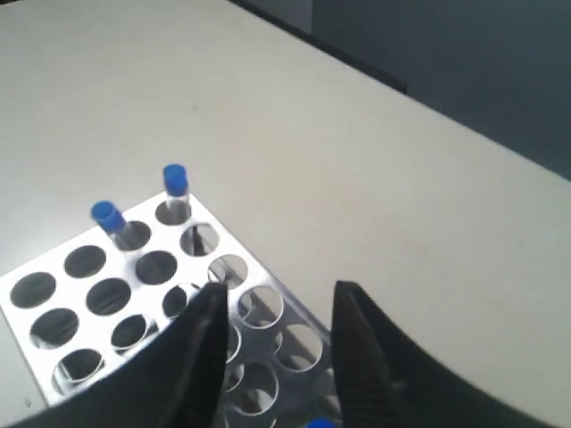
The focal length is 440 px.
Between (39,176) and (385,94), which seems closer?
(39,176)

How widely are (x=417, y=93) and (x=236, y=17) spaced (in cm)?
39.6

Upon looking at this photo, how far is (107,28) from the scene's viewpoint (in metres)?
0.604

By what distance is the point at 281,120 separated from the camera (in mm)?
462

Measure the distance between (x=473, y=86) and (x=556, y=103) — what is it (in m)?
0.137

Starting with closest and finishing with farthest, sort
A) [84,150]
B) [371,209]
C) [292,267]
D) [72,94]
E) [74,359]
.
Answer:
[74,359] → [292,267] → [371,209] → [84,150] → [72,94]

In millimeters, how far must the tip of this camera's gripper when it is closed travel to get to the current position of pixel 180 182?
122

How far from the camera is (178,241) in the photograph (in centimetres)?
23.8

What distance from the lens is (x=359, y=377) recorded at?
89 millimetres

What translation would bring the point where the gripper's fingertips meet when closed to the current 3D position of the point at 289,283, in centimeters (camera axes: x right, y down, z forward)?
(0.4, 3.3, 20.1)

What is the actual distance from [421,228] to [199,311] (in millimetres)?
295

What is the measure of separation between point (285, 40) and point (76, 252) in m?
0.443

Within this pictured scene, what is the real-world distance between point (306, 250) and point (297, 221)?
31mm

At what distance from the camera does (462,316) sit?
0.304 meters

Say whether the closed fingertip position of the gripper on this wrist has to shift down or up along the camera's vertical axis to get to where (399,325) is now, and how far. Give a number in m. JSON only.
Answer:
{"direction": "down", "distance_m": 0.056}

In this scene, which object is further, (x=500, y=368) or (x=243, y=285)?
(x=500, y=368)

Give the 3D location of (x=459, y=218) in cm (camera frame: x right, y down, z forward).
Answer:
(14.6, 1.9, 36.9)

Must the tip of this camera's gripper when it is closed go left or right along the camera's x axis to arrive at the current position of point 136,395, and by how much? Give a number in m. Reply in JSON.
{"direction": "left", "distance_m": 0.022}

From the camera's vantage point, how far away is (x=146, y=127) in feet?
1.476

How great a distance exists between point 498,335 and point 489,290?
36 mm

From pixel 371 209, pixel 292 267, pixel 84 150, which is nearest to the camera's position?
pixel 292 267

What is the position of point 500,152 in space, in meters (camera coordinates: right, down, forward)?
(0.210, -0.042, 0.432)

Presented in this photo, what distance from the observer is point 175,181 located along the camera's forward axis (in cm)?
22.3

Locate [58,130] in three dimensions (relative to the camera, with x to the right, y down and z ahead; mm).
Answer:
(-226, -65, 444)

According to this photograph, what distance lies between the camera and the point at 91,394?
67mm

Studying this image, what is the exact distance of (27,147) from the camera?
0.424 meters

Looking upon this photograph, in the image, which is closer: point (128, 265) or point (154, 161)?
point (128, 265)
